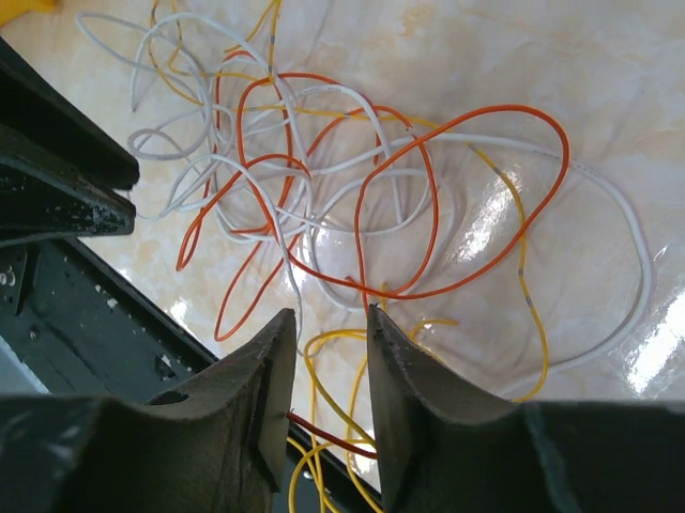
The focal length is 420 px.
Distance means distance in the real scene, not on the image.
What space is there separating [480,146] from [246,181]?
125mm

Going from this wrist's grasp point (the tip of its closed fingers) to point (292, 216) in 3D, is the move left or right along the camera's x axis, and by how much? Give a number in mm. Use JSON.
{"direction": "left", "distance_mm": 22}

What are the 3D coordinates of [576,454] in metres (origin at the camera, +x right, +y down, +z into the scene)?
(0.018, 0.015, 0.031)

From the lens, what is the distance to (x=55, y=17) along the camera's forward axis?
0.994ft

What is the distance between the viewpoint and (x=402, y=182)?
190mm

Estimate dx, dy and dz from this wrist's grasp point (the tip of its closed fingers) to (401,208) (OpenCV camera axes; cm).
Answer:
(3.1, -4.3, 4.2)

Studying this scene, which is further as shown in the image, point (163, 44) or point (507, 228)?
point (163, 44)

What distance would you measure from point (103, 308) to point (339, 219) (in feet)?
0.68

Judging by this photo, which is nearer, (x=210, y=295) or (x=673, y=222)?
(x=673, y=222)

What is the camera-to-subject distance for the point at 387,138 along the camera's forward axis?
0.19 metres

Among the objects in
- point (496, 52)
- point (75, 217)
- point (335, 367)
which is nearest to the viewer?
point (75, 217)

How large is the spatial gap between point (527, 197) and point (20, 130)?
0.590 ft

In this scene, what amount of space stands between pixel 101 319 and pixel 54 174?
216 millimetres

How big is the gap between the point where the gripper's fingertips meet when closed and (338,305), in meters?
0.06

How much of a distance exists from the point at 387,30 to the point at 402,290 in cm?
11.7

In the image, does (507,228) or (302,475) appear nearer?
(507,228)

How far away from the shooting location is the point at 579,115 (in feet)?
0.51

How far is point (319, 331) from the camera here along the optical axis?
219 mm

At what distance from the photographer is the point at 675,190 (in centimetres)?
14.4

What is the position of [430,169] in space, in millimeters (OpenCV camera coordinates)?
(36, -37, 173)

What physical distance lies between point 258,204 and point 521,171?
5.27 inches

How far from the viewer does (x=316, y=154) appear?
21.0 cm

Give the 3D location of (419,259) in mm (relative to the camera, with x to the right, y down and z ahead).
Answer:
(35, 0, 190)

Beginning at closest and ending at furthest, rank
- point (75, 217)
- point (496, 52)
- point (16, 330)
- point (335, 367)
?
point (75, 217) < point (496, 52) < point (335, 367) < point (16, 330)

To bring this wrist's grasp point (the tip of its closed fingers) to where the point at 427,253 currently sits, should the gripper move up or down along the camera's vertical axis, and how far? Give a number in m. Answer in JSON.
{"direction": "up", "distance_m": 0.023}

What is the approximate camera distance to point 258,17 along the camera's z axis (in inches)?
8.62

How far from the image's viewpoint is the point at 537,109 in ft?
0.53
